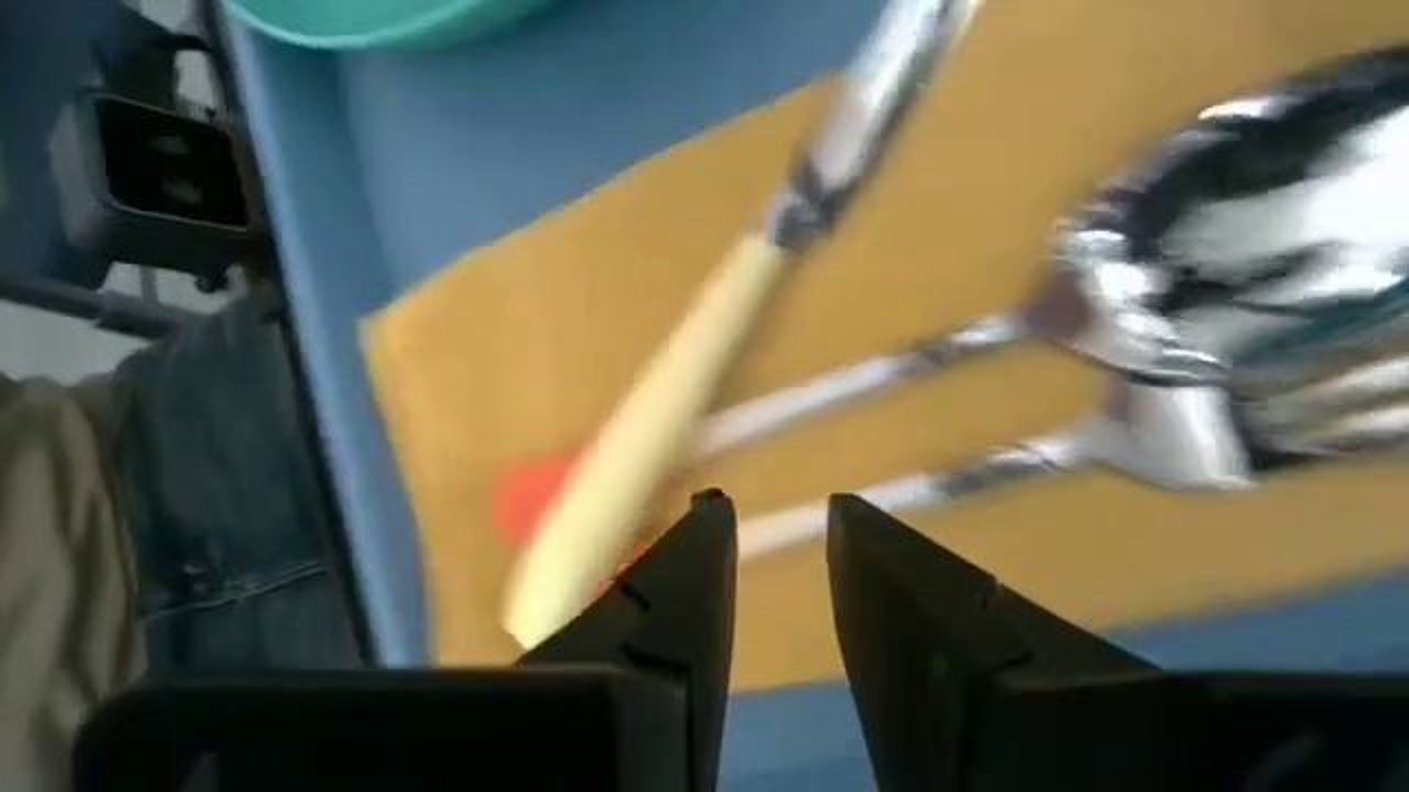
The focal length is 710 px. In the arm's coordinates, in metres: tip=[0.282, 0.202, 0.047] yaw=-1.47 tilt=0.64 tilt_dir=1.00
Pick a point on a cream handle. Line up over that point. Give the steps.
Cream handle: at (595, 515)
Going straight down, the gripper lands at: (849, 498)
Error right in the image ≈ -0.058 m
Error up in the image ≈ -0.007 m
Image right, in the arm's axes = (cos(yaw), sin(yaw)) = (cos(-1.47), sin(-1.47)) = (0.101, -0.995)
Image up, in the arm's axes = (-sin(yaw), cos(yaw)) = (0.995, 0.101)
Move = error right × image right + error up × image up = -0.058 × (0.101, -0.995) + (-0.007) × (0.995, 0.101) = (-0.013, 0.057) m
New position = tip + move = (0.282, 0.202) + (-0.013, 0.057) = (0.269, 0.259) m
Length of the move = √((-0.013)² + 0.057²) = 0.058 m
Lined up before the move (within 0.02 m)? 0.058 ≥ 0.02, so no
